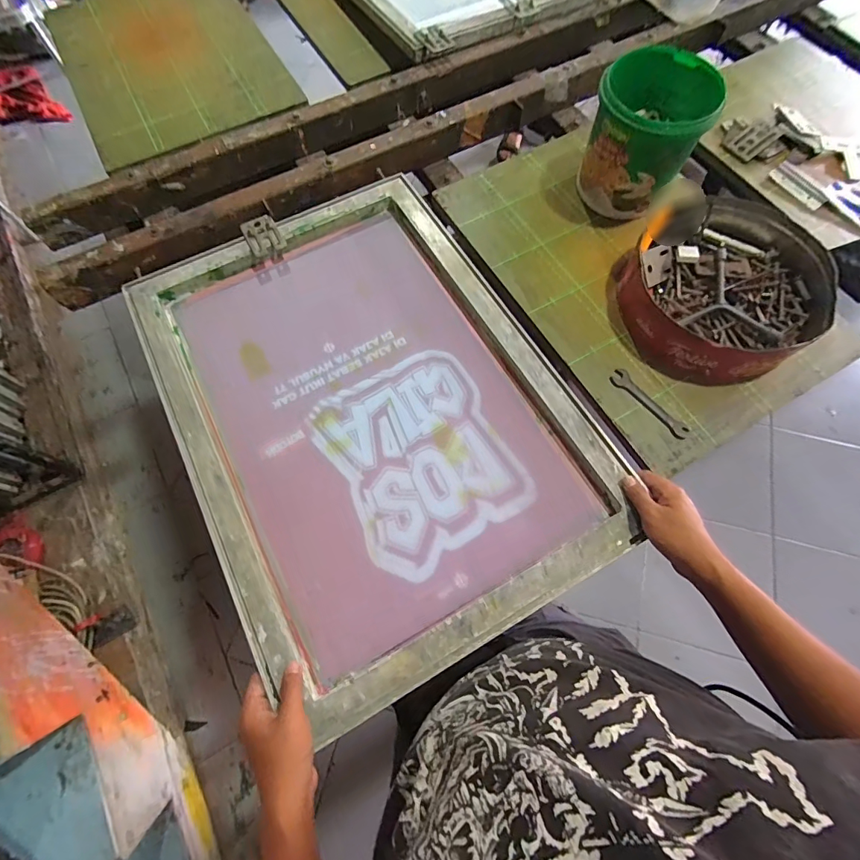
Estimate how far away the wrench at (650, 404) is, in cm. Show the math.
Edge pixels: (613, 372), (685, 438)
True size across the view ≈ 13.6 cm
Size in pixels = sqrt((685 - 613)^2 + (438 - 372)^2) = 98 px
Focal length ≈ 430 px
Depth = focal length * true size / size in pixels = 430 * 13.6 / 98 = 59.7 cm
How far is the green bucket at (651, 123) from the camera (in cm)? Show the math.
Edge pixels: (697, 54), (584, 204)
True size across the view ≈ 29.1 cm
Size in pixels = sqrt((697 - 584)^2 + (204 - 54)^2) = 188 px
Depth = focal length * true size / size in pixels = 430 * 29.1 / 188 = 66.6 cm
